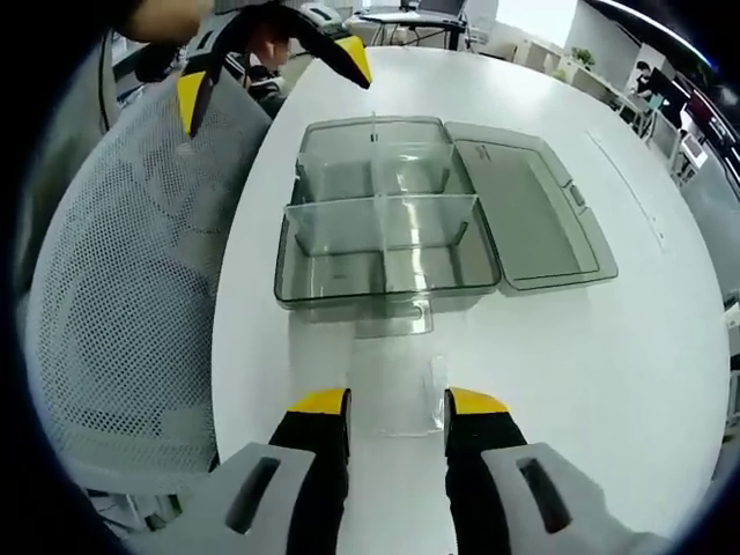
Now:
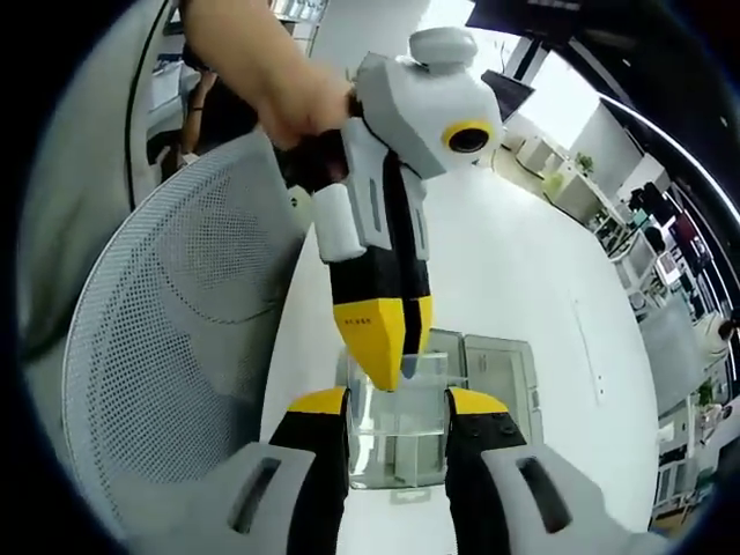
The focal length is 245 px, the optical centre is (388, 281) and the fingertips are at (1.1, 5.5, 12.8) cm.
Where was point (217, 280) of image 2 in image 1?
[183, 188]
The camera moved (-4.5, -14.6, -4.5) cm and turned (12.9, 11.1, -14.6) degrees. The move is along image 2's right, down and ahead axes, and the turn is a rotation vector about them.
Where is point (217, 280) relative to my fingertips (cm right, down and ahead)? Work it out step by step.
Same point in image 1: (183, 188)
Lens distortion: too large to triangulate
Depth by eye ≈ 21.2 cm
Right of the camera ≈ -17.9 cm
Down from the camera ≈ -0.1 cm
From the fingertips = (right, down, depth) − fingertips = (-17.9, -0.1, 21.2) − (1.1, 5.5, 12.8) = (-19.0, -5.6, 8.4) cm
Between the fingers? no
